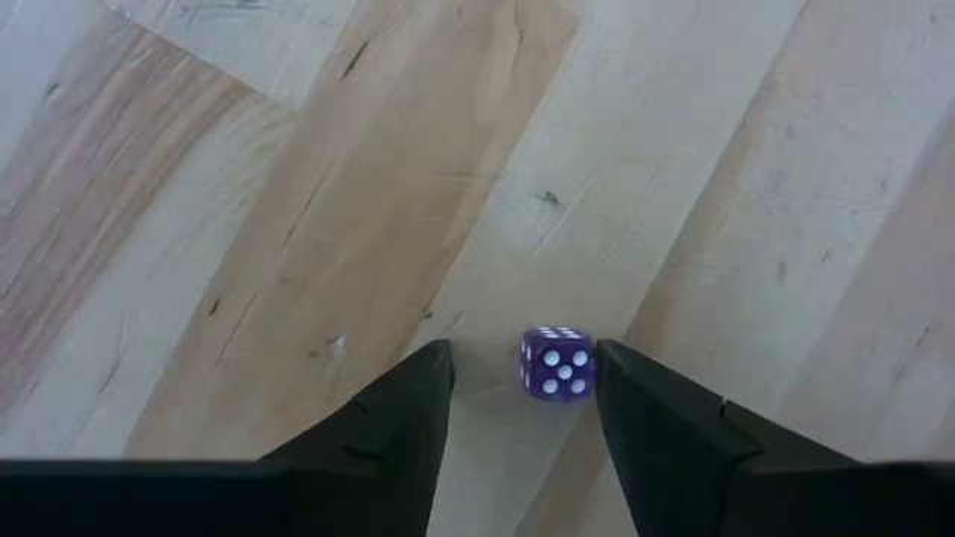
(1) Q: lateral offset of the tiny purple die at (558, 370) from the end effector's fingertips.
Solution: 0.5 cm right.
